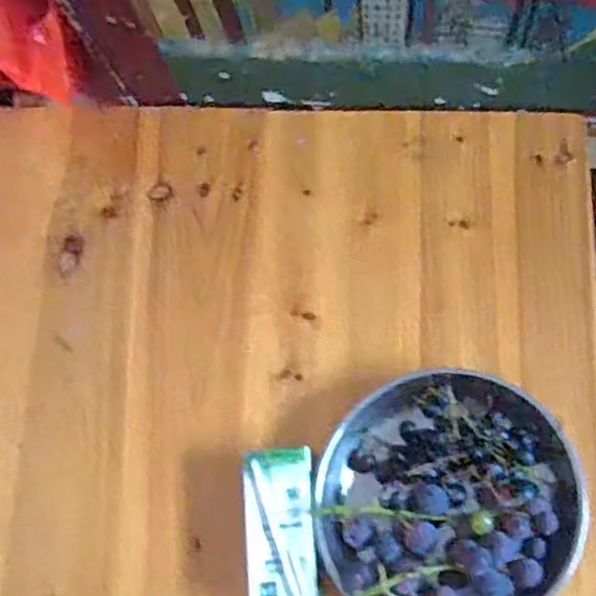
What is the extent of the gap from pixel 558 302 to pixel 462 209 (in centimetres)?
13.6

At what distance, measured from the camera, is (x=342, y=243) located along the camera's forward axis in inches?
27.17

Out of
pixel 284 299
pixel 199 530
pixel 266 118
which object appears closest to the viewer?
pixel 199 530

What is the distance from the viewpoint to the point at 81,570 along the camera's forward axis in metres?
0.61

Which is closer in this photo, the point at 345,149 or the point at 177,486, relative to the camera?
the point at 177,486

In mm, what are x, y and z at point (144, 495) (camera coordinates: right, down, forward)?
(-132, 178, 630)

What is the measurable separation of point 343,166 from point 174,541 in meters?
0.40

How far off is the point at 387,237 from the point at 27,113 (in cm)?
39.3

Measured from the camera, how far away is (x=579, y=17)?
22.71 inches

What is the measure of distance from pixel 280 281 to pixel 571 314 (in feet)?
0.93

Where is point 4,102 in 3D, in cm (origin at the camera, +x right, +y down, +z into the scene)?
(-30.1, -20.2, 84.8)

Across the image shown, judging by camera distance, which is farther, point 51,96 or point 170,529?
point 51,96

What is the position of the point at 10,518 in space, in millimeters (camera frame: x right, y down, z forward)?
(-246, 199, 645)

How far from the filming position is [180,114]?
761mm

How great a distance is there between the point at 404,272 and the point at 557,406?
19.6 cm

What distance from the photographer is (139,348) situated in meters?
0.68

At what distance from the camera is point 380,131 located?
724 mm

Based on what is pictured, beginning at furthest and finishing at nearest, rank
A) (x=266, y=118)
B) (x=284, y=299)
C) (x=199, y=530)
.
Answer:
1. (x=266, y=118)
2. (x=284, y=299)
3. (x=199, y=530)

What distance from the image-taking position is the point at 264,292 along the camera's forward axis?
0.68m

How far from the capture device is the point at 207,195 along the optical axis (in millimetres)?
731

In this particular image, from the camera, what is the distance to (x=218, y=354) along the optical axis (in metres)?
0.67

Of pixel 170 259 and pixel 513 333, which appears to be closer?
pixel 513 333

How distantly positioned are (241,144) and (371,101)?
140 mm
